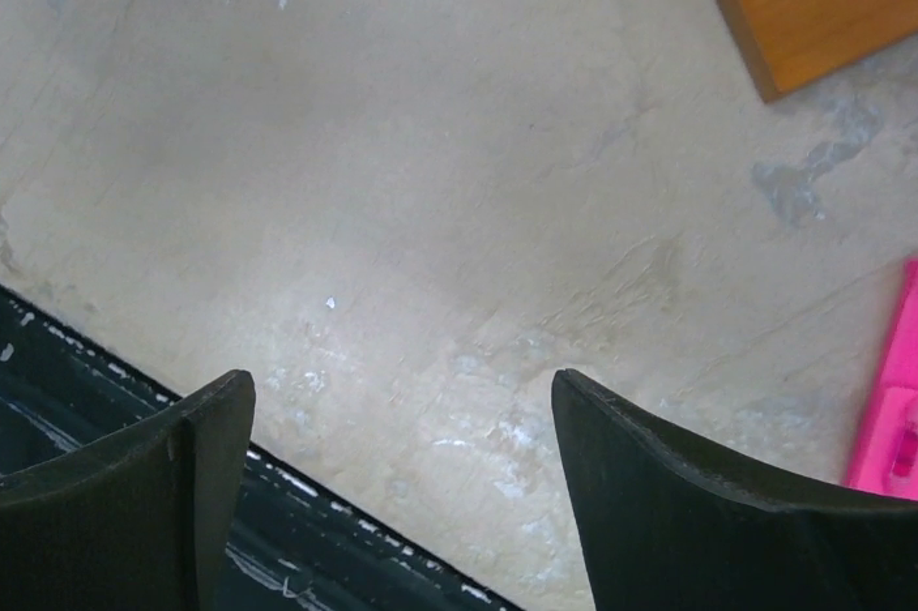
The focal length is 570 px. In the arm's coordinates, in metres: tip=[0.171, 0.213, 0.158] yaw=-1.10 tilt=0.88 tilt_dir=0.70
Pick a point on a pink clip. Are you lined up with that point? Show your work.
Pink clip: at (904, 424)
Where the gripper would land if lowered vertically: (484, 336)
Gap right in the image ~ 0.182 m
Gap up in the image ~ -0.033 m
Image right, in the arm's axes = (cos(yaw), sin(yaw)) = (cos(-1.10), sin(-1.10)) = (0.454, -0.891)
Image up, in the arm's axes = (-sin(yaw), cos(yaw)) = (0.891, 0.454)
Move = gap right * image right + gap up * image up = 0.182 * (0.454, -0.891) + (-0.033) * (0.891, 0.454) = (0.053, -0.177) m
Target = tip + move = (0.171, 0.213) + (0.053, -0.177) = (0.224, 0.036) m
Length of the move = sqrt(0.053**2 + (-0.177)**2) = 0.185 m
Lined up (within 0.02 m)? 0.185 >= 0.02, so no
